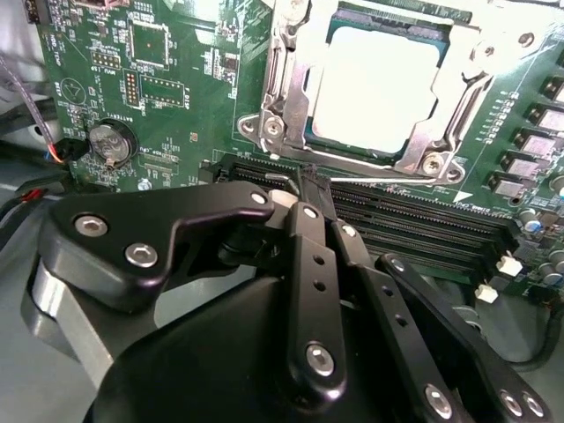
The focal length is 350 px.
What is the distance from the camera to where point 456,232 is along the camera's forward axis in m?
0.167

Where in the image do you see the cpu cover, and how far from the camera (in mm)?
[290,62], 133 mm

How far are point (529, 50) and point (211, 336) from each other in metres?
0.140

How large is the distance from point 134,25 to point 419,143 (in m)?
0.126

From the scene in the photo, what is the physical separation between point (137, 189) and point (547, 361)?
8.79 inches

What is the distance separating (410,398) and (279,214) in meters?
0.070

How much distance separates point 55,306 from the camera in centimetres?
7.4

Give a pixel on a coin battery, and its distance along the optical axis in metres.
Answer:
[110,142], 0.168 metres

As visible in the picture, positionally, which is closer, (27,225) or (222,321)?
(222,321)

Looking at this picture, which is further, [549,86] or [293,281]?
[549,86]

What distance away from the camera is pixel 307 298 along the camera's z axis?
0.079 m

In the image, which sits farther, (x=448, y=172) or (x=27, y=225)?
(x=27, y=225)

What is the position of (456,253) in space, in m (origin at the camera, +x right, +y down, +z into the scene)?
(0.089, 0.023, 0.176)

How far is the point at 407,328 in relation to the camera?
0.085 metres

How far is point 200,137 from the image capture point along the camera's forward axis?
0.165m

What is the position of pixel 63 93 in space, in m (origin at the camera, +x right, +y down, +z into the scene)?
(-0.103, -0.055, 0.164)

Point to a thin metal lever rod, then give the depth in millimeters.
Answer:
(278,177), 162 millimeters

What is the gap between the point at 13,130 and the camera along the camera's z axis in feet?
0.643

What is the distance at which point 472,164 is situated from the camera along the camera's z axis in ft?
0.491

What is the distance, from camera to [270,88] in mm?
140
